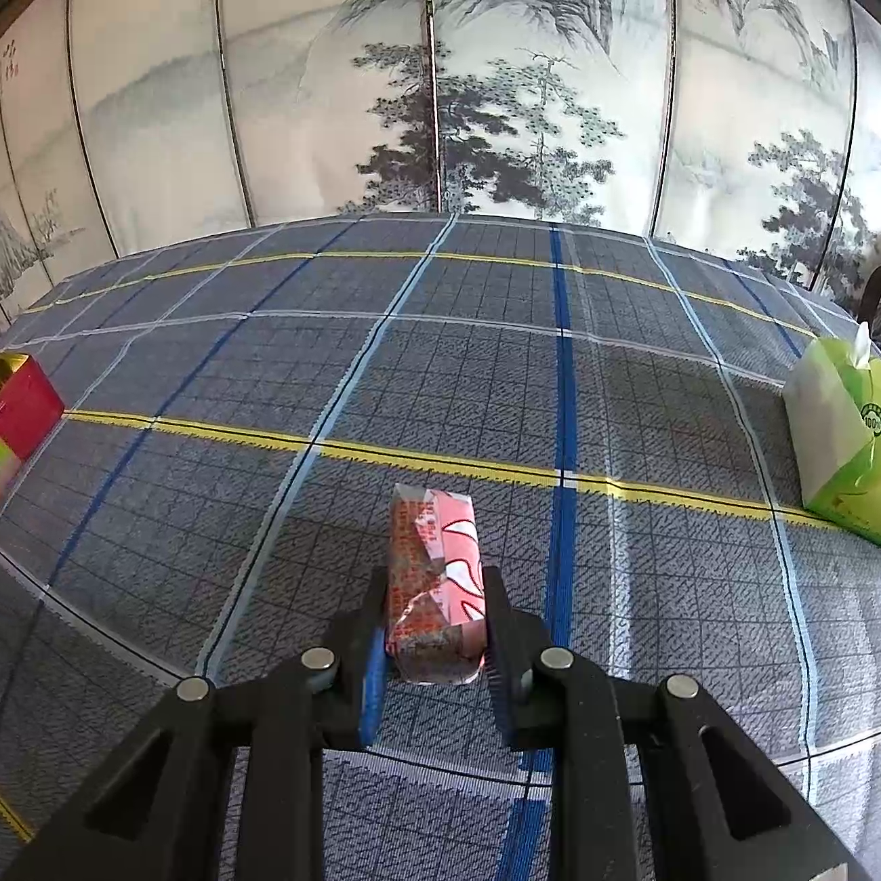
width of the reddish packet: 2 centimetres
